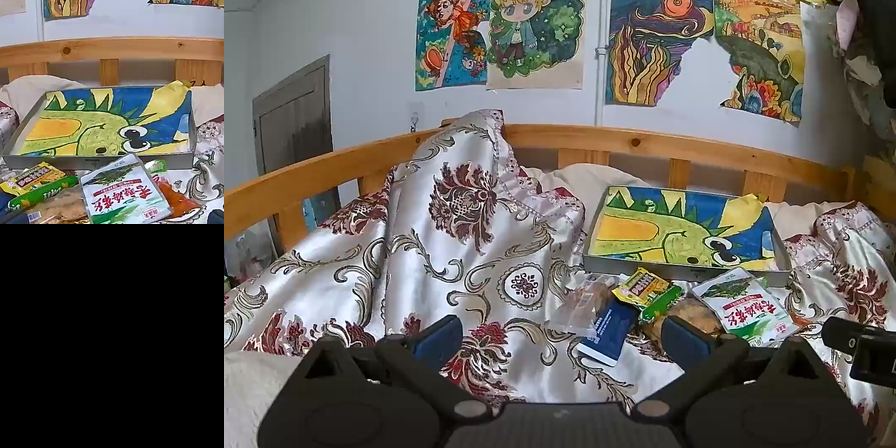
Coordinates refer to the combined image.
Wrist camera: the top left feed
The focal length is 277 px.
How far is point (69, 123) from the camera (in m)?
0.610
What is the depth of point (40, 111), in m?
0.654
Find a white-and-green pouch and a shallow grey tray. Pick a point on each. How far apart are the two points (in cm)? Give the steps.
White-and-green pouch: pixel (125, 197), depth ≈ 35.1 cm
Shallow grey tray: pixel (12, 159), depth ≈ 50.1 cm
Offset in the image plane ≈ 21.6 cm
Depth offset = 50.1 - 35.1 = 15.0 cm
Total distance = sqrt(offset in the image plane^2 + depth offset^2) = sqrt(21.6^2 + 15.0^2) = 26.3 cm
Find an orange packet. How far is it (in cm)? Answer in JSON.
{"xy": [179, 199], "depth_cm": 36.0}
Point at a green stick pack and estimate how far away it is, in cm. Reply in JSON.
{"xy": [40, 194], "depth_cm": 38.6}
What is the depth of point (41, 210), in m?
0.357
